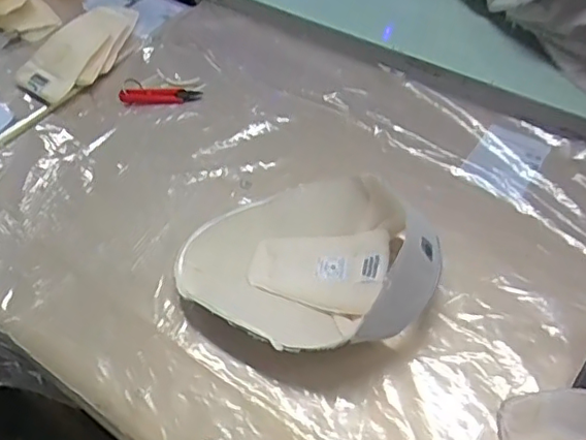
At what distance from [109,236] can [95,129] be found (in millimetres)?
170

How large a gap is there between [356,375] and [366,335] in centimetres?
5.6

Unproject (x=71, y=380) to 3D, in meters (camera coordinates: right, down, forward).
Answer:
(-0.196, 0.142, 0.555)

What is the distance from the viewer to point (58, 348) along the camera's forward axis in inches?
22.63

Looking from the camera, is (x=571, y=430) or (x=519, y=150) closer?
(x=571, y=430)

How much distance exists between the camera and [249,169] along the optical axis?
68.7cm

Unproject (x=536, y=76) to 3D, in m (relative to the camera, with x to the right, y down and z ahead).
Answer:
(0.285, -0.167, 0.703)

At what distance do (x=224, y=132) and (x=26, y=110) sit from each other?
25.8cm

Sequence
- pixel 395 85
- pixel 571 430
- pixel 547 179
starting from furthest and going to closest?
pixel 395 85
pixel 547 179
pixel 571 430

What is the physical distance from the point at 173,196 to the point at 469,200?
0.32 m

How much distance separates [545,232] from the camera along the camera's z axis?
59.8 centimetres

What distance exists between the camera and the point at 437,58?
0.98 meters

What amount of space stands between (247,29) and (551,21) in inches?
15.81

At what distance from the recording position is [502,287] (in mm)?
565

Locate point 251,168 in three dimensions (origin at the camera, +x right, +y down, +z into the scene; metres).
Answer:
(-0.046, -0.057, 0.688)

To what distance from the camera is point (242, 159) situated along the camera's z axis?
2.314 ft

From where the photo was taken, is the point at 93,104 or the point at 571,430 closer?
the point at 571,430

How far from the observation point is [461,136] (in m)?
0.68

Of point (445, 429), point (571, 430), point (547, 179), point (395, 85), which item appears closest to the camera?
point (571, 430)

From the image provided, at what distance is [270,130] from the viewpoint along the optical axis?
2.399 feet

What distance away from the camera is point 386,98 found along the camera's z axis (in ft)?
2.54

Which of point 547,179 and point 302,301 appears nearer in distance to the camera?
point 302,301

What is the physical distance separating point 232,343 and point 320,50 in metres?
0.45
